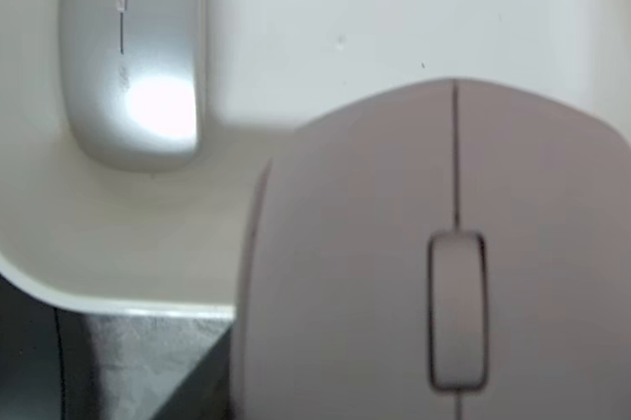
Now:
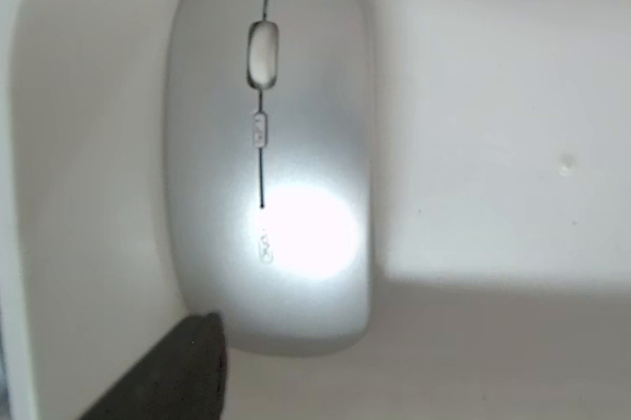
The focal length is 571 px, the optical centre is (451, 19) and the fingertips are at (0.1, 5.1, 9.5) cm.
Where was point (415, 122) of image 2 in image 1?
[238, 14]
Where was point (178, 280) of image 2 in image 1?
[66, 107]
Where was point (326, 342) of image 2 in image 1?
[168, 158]
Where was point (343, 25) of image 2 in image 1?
out of view
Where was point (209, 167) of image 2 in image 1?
[90, 32]
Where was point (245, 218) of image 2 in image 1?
[111, 63]
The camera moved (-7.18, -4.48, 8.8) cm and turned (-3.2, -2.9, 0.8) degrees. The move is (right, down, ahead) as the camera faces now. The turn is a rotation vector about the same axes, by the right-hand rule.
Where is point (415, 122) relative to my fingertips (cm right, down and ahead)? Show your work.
Same point in image 1: (238, 14)
Lens distortion: small
Corrected for the turn = (238, 14) rotated by (3.2, 2.9, -0.8) degrees = (270, -15)
Disparity in x = 270 − 415 = -145 px
Pixels from centre = 270 − 451 = -181 px
Depth = (focal length × move right − pixels from centre × move ahead) / disparity = (571 × (-7.18) − (-181) × 8.8) / (-145) = (-4099.78 − (-1592.8)) / (-145) = -2506.98 / (-145) = 17.3 cm
Right of the camera ≈ -1.1 cm
Down from the camera ≈ 2.9 cm
Offset = (right, down, depth) − fingertips = (-1.1, 2.9, 17.3) − (0.1, 5.1, 9.5) = (-1.2, -2.2, 7.8) cm
Between the fingers? no
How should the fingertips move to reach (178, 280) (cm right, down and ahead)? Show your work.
Same point in image 1: (66, 107)
Lens distortion: small
Corrected for the turn = (66, 107) rotated by (3.2, 2.9, -0.8) degrees = (110, 77)
Disparity in y = 77 − 280 = -203 px
Pixels from centre = 77 − 19 = 58 px
Depth = (focal length × move down − pixels from centre × move ahead) / disparity = (571 × (-4.48) − 58 × 8.8) / (-203) = (-2558.08 − 510.4) / (-203) = -3068.48 / (-203) = 15.1 cm
Right of the camera ≈ -7.2 cm
Down from the camera ≈ 6.4 cm
Offset = (right, down, depth) − fingertips = (-7.2, 6.4, 15.1) − (0.1, 5.1, 9.5) = (-7.3, 1.3, 5.6) cm
Between the fingers? no
